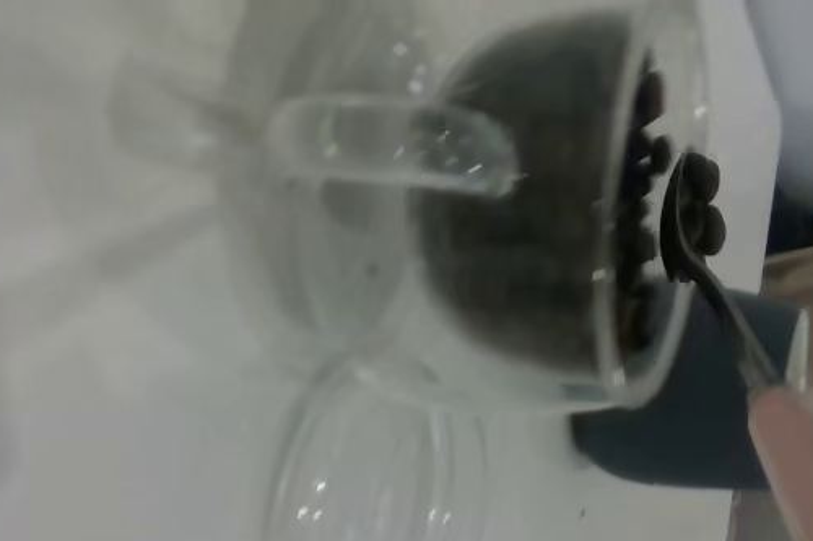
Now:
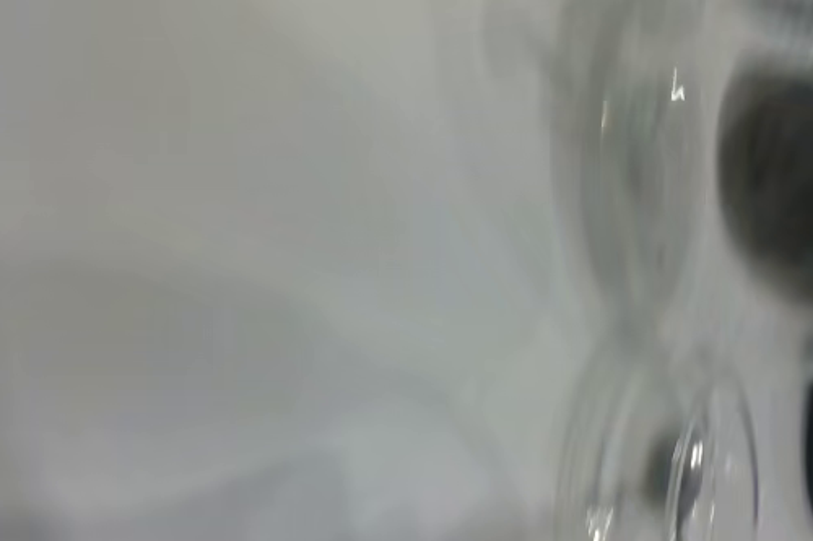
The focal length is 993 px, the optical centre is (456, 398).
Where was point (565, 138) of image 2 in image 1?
[251, 172]
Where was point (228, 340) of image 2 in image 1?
out of view
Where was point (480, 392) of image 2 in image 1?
[145, 459]
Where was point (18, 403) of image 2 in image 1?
out of view
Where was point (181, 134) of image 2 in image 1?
out of view
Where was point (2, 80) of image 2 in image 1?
out of view
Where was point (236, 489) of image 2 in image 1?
out of view
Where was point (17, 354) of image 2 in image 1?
out of view
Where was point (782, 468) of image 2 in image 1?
[539, 422]
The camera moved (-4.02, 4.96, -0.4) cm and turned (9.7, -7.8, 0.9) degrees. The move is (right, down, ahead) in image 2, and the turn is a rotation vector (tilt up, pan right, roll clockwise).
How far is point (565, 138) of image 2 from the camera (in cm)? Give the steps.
Same point in image 1: (251, 172)
Lens distortion: small
With the camera's turn undone = (251, 172) rotated by (-9.7, 7.8, -0.9) degrees = (390, 349)
Disparity in y = 349 - 138 = 211 px
Pixels from centre = 349 - 398 = -49 px
Depth = (focal length * move down - pixels from centre * move ahead) / disparity = (993 * 4.96 - (-49) * (-0.4)) / 211 = (4925.28 - 19.6) / 211 = 4905.68 / 211 = 23.2 cm
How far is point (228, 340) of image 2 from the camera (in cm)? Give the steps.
Same point in image 1: out of view, so can't triangulate
Depth by eye ≈ 15.0 cm
